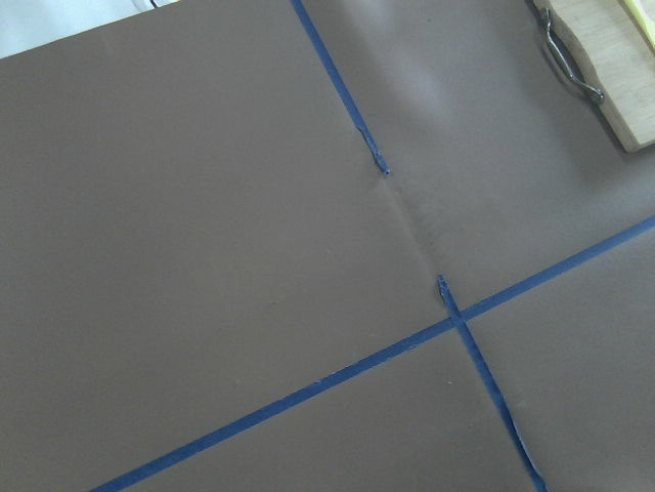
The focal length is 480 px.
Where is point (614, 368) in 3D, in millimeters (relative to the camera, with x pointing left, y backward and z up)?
(-252, -418, -105)

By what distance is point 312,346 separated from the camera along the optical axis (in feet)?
1.315

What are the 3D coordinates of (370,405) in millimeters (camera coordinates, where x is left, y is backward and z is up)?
(-35, -393, -129)

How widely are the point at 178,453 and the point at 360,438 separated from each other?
0.473 ft

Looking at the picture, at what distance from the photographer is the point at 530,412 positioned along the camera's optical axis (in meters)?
0.403

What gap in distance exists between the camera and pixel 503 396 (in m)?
0.404

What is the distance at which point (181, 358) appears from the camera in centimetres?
38.9

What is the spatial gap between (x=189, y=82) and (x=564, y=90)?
0.373 meters

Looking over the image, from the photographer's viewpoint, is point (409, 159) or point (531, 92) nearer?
point (409, 159)

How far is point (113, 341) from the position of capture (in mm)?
387

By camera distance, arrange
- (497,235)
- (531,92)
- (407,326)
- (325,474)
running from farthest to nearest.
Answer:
1. (531,92)
2. (497,235)
3. (407,326)
4. (325,474)

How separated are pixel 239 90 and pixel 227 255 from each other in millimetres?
161

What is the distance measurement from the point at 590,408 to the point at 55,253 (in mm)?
474

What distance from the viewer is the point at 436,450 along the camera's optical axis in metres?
0.389

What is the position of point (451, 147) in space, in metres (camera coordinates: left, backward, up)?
(-0.119, -0.458, 0.098)

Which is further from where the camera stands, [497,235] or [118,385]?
[497,235]

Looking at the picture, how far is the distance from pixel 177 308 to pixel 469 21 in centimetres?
40.7

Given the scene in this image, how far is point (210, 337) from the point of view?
39.5 centimetres

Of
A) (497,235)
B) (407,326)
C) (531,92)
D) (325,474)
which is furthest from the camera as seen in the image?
(531,92)

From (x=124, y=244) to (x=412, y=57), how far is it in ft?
1.077

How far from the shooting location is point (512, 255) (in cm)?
43.6

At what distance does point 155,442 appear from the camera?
372mm

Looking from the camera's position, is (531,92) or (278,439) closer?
(278,439)
